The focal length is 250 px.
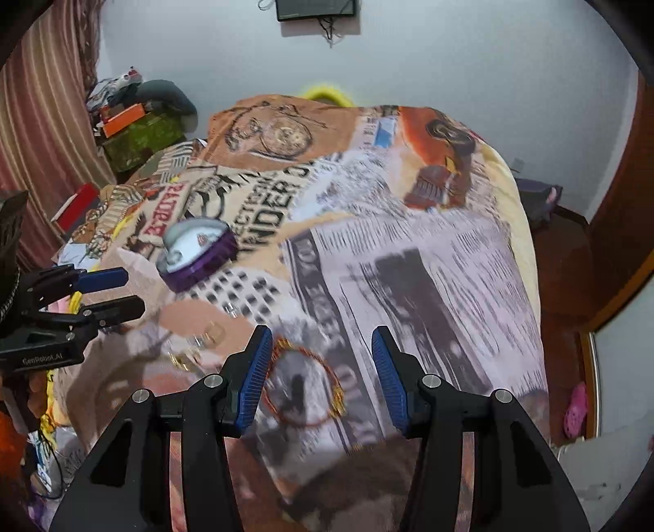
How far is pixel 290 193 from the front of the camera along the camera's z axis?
0.347 m

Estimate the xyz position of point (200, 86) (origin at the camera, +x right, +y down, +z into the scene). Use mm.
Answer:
(-765, -1198, 1183)

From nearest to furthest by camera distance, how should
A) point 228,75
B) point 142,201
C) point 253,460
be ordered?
point 253,460 → point 142,201 → point 228,75

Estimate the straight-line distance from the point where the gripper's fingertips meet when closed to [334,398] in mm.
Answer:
59

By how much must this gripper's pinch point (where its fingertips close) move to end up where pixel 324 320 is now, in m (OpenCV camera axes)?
(0.004, 0.003, 0.069)

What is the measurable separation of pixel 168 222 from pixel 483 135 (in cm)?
156.5

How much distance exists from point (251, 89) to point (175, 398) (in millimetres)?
1633

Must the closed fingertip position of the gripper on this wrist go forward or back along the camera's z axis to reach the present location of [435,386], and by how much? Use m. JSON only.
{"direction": "back", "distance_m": 0.058}

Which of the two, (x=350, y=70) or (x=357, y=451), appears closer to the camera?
(x=357, y=451)

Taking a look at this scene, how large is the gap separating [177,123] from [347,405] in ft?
6.354

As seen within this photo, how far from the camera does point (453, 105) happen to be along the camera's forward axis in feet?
3.311

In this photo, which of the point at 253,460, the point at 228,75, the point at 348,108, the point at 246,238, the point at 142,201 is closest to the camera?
the point at 253,460

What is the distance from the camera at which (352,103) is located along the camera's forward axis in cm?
117.5

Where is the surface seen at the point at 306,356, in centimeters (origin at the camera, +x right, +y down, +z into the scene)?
(-0.9, 6.2, 17.8)

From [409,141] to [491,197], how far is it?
0.261 metres

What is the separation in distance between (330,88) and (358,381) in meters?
1.448

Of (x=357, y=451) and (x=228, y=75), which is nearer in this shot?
(x=357, y=451)

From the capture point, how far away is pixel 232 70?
1.095m

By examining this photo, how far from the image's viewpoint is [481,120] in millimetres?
1010

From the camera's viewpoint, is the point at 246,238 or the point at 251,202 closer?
the point at 246,238

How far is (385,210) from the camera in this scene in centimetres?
29.8

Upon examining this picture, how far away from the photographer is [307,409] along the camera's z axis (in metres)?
0.151

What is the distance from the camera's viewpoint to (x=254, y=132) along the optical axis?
54.6 centimetres

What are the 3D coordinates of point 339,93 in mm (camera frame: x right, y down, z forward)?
(115, -974, 1146)

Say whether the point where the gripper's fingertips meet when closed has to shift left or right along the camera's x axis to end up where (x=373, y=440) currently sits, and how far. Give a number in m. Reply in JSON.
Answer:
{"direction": "right", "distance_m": 0.035}

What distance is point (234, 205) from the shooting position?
34.9 centimetres

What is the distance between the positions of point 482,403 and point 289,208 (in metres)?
0.311
